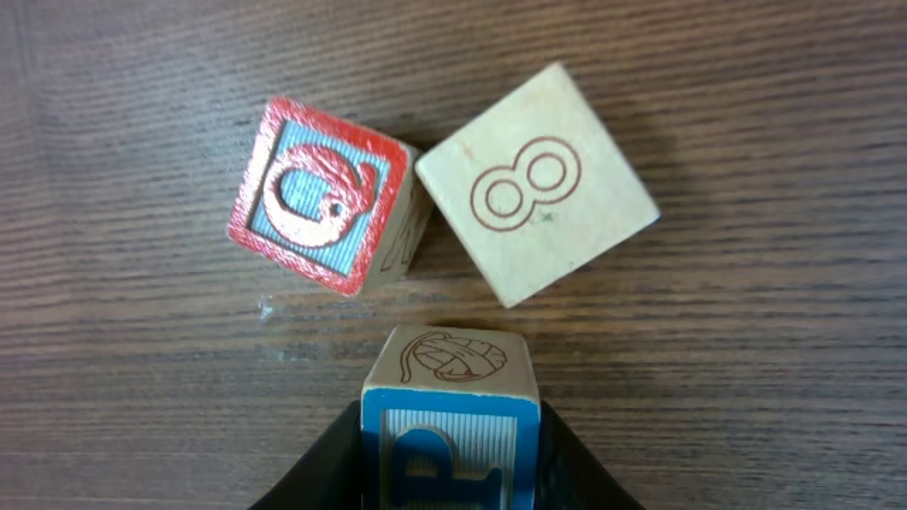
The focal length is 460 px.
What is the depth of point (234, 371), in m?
0.13
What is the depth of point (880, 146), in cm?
9.0
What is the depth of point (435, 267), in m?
0.11
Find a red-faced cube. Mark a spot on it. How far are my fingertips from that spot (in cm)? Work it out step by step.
Where the fingertips would meet: at (448, 422), depth ≈ 9.5 cm
Red-faced cube: at (332, 207), depth ≈ 8.3 cm
Ahead = object depth − fingertip depth = 8.3 − 9.5 = -1.2 cm
Right of the fingertips ≈ -2.1 cm
Down from the fingertips ≈ -4.3 cm
Distance = √(ahead² + right² + down²) = √((-1.2)² + (-2.1)² + (-4.3)²) = 4.9 cm
